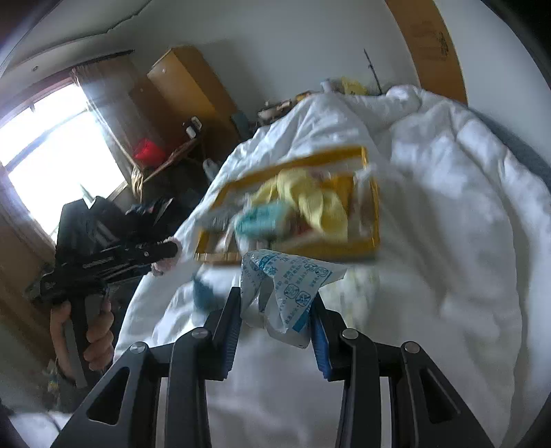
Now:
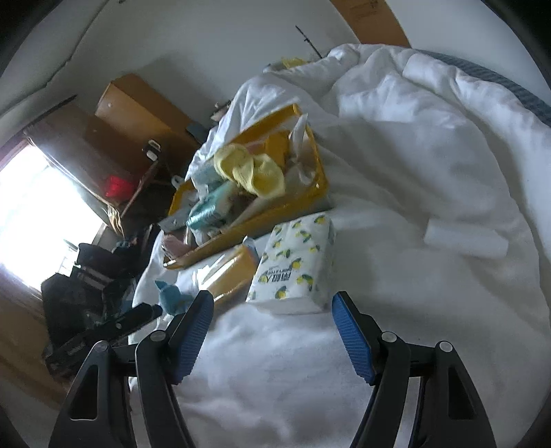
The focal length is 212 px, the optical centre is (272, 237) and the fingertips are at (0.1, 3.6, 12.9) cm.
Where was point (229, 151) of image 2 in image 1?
[299, 177]
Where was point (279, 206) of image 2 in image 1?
[335, 247]
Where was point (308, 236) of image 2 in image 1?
[360, 286]
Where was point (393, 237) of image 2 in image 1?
[419, 303]
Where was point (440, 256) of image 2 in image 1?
[449, 328]
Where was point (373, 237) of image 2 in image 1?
[406, 300]
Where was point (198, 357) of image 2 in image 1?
[234, 357]
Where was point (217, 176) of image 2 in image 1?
[272, 190]
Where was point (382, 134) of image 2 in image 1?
[430, 204]
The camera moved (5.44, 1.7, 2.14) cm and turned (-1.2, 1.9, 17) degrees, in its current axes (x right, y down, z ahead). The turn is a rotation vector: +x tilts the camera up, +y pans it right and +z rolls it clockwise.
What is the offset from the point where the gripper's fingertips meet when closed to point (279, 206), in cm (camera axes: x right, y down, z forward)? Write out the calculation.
Match in image 1: (335, 247)
Lens distortion: small
Without the rotation = (335, 247) rotated by (1.2, -1.9, -17) degrees = (327, 225)
Disparity in x = 327 - 279 = 48 px
Pixels from centre = 327 - 272 = 55 px
Depth = (focal length * move right - pixels from centre * move ahead) / disparity = (212 * 5.44 - 55 * 2.14) / 48 = (1153.28 - 117.7) / 48 = 1035.58 / 48 = 21.6 cm
Right of the camera = (x - centre x) * depth / focal length = (279 - 272) * 21.6 / 212 = 0.7 cm
Down from the camera = (y - centre y) * depth / focal length = (206 - 237) * 21.6 / 212 = -3.2 cm
Offset = (right, down, depth) - fingertips = (0.7, -3.2, 21.6) - (0.1, 3.6, 12.9) = (0.6, -6.8, 8.7) cm
Between the fingers? no
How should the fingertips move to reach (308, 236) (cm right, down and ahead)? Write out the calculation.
Match in image 1: (360, 286)
Lens distortion: too large to triangulate
Depth ≈ 15.0 cm
Right of the camera = (x - centre x) * depth / focal length = (308 - 272) * 15.0 / 212 = 2.5 cm
Down from the camera = (y - centre y) * depth / focal length = (236 - 237) * 15.0 / 212 = -0.1 cm
Offset = (right, down, depth) - fingertips = (2.5, -0.1, 15.0) - (0.1, 3.6, 12.9) = (2.4, -3.7, 2.1) cm
Between the fingers? no
